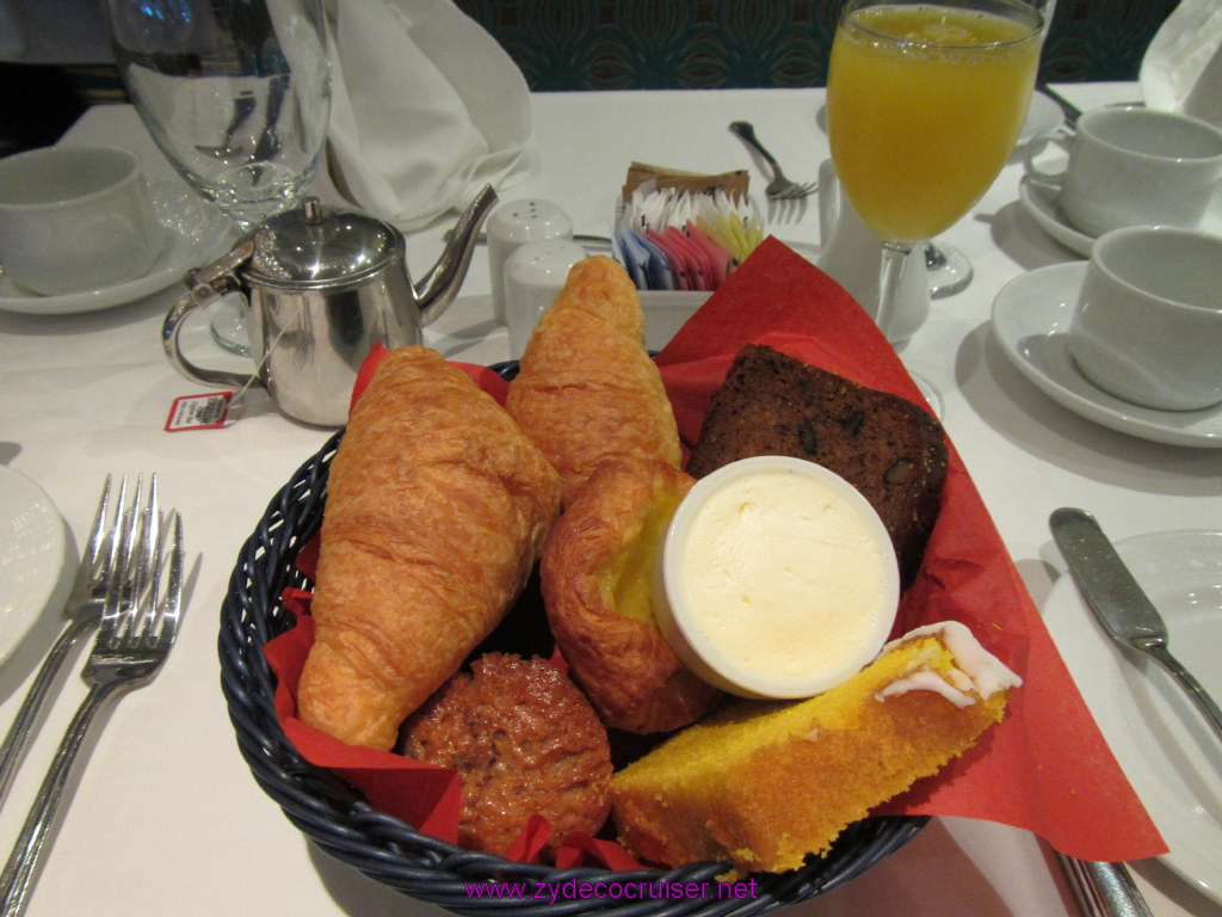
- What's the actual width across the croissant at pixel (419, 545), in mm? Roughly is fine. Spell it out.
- sixty-seven millimetres
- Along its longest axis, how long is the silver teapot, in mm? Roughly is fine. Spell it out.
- one hundred fifty-five millimetres
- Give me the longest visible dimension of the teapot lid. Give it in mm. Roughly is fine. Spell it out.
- sixty-four millimetres
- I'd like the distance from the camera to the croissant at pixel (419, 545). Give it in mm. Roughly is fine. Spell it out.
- three hundred five millimetres
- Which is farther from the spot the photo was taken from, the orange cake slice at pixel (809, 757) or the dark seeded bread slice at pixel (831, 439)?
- the dark seeded bread slice
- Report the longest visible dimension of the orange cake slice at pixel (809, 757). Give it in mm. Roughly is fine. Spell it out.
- one hundred ten millimetres
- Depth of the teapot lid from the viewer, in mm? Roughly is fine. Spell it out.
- four hundred fifteen millimetres
